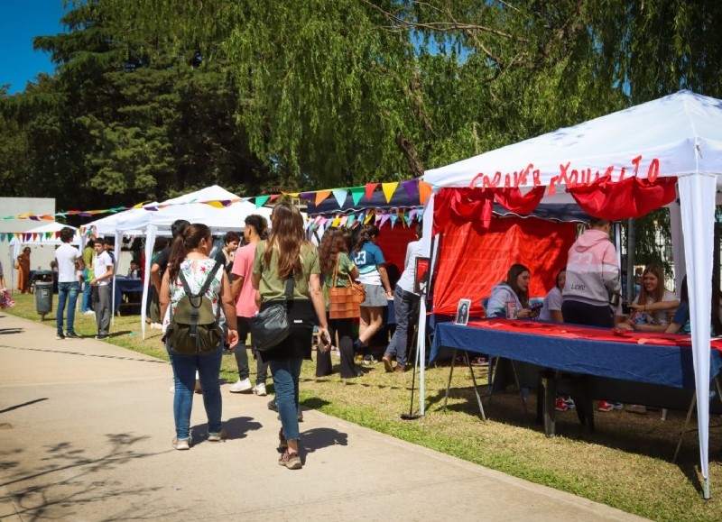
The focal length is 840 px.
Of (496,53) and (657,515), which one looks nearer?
(657,515)

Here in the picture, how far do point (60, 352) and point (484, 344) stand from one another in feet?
27.2

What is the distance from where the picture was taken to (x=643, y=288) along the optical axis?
9695 millimetres

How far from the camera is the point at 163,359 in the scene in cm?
1247

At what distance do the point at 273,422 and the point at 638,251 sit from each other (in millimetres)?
8718

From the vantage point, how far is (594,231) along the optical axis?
7973mm

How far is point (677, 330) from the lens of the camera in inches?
285

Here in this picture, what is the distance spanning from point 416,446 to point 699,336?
7.73 ft

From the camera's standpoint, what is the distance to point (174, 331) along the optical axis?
651 cm

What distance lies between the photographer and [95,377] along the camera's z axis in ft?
34.8

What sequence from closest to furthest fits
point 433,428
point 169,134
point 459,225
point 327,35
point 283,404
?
point 283,404
point 433,428
point 459,225
point 327,35
point 169,134

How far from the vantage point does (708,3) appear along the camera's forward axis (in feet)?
29.4

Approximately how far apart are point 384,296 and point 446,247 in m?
2.39

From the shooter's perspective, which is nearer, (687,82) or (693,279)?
(693,279)

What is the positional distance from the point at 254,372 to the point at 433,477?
5.51 m

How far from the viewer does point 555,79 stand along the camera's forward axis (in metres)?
14.1

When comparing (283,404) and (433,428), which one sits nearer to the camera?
(283,404)

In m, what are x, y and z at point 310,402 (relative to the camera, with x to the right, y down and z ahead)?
(-0.54, 1.51, 8.89)

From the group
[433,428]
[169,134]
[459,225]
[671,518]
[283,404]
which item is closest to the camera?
[671,518]

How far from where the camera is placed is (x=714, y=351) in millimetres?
5926

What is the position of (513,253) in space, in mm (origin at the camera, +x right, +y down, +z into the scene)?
(2214, -105, 12180)

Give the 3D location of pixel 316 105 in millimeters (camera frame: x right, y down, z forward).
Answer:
(-887, -3100, 16609)

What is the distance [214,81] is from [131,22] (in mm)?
17750
